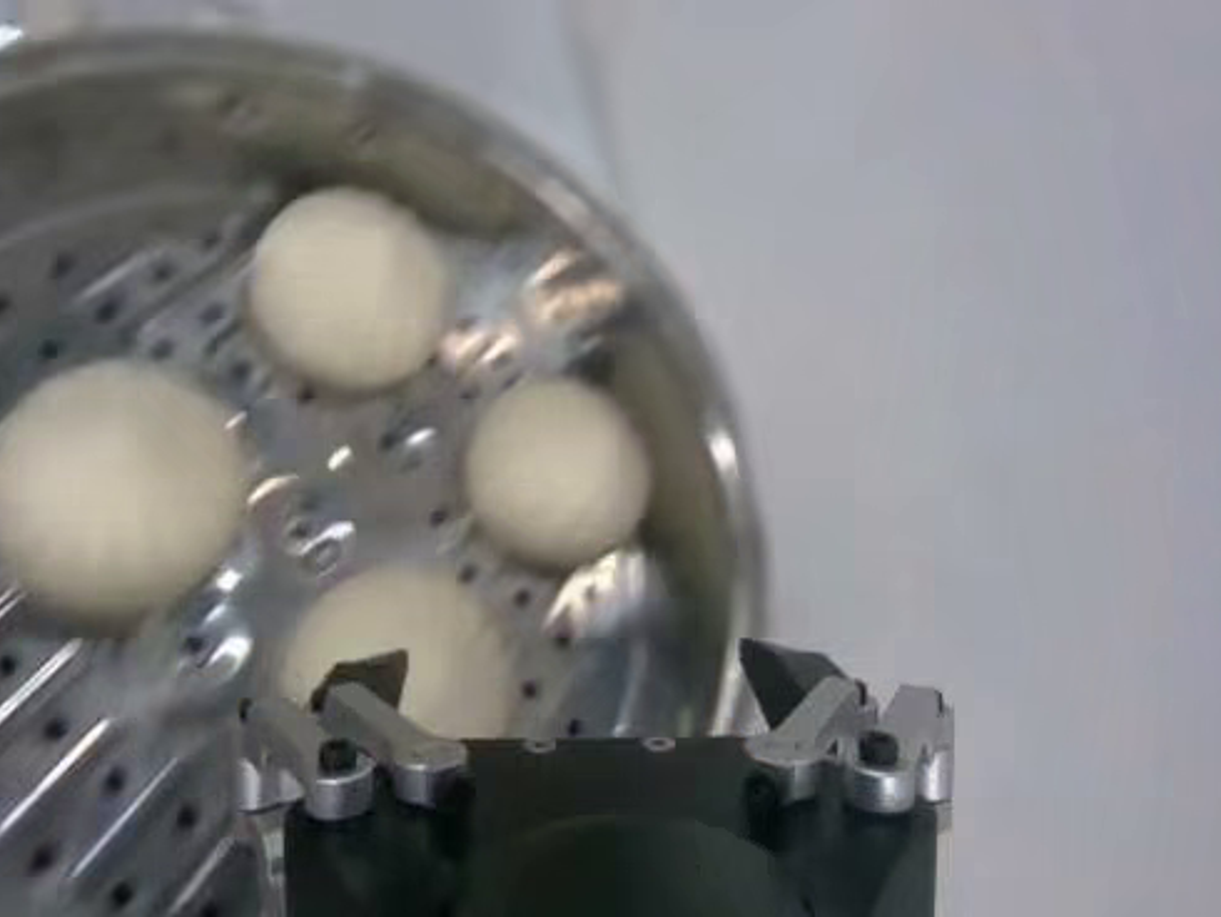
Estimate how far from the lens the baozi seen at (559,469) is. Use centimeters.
That's 29.7 centimeters.
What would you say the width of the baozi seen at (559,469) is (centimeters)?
About 6.6 centimeters.
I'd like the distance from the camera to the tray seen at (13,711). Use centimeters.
I'd estimate 23.5 centimeters.
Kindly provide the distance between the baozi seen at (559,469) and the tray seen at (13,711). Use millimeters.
It comes to 185 millimeters.
